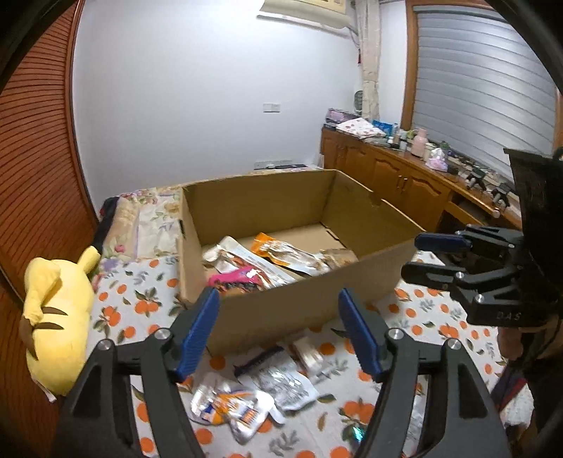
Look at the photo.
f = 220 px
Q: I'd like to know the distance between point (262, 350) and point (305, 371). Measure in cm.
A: About 6.0 centimeters apart.
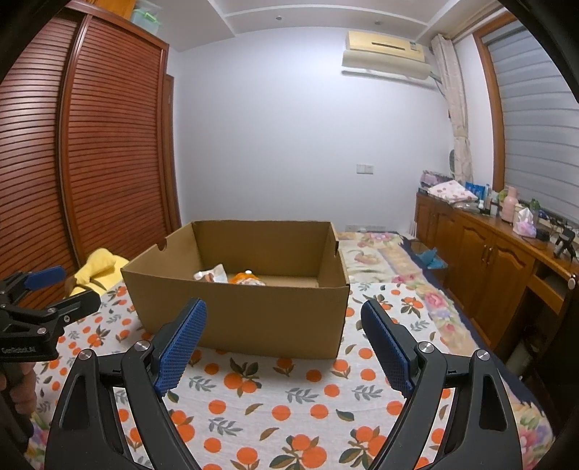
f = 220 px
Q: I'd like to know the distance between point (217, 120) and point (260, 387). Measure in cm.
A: About 228.8 centimeters apart.
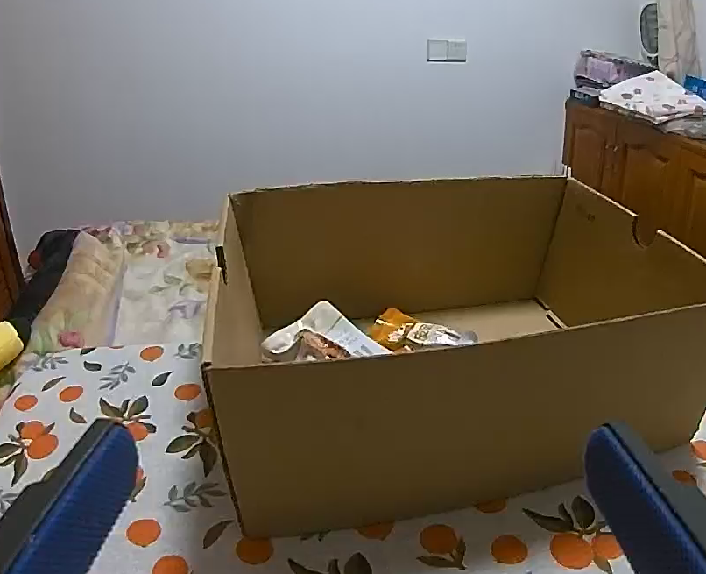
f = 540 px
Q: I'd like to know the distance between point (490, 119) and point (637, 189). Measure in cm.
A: About 71.5 centimeters apart.
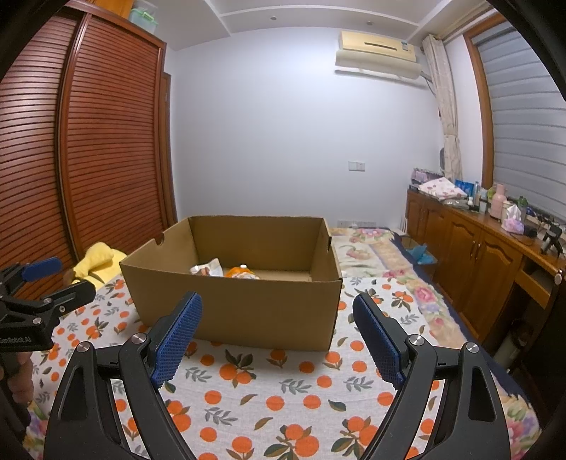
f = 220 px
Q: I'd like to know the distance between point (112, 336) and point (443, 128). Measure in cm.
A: About 244.7 centimeters apart.
